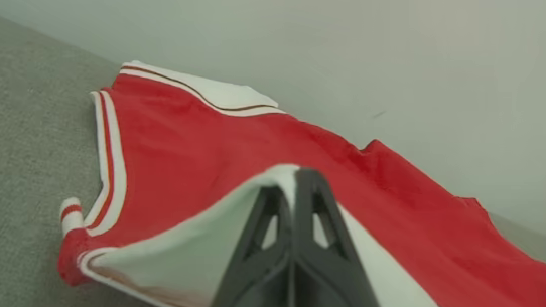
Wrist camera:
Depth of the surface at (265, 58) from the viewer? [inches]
about 22.3 in
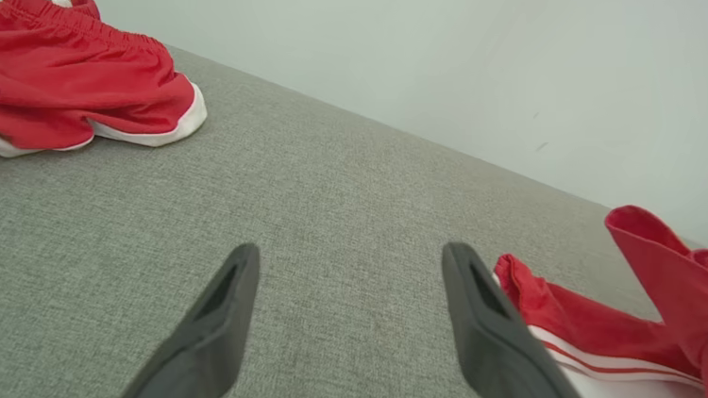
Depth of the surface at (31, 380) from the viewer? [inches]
about 5.7 in
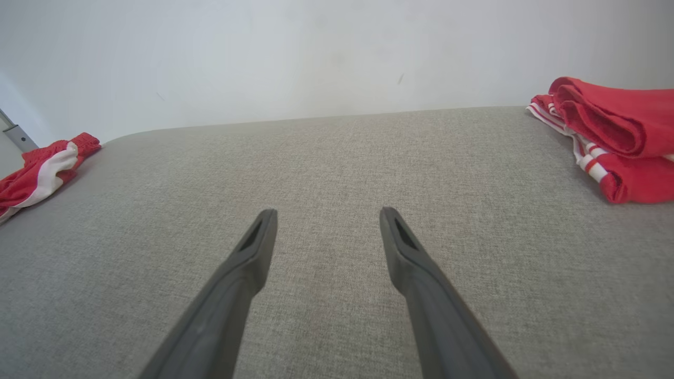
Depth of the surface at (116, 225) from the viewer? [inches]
about 8.8 in
